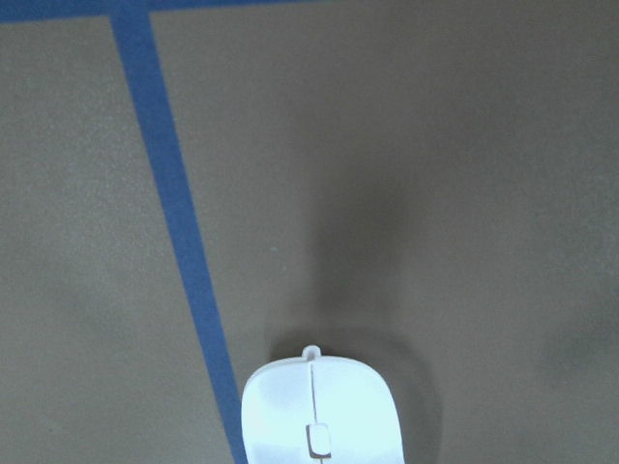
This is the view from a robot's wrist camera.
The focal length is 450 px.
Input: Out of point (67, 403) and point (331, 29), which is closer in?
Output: point (331, 29)
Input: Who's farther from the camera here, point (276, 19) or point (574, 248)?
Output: point (574, 248)
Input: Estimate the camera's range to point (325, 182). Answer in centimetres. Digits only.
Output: 13.0
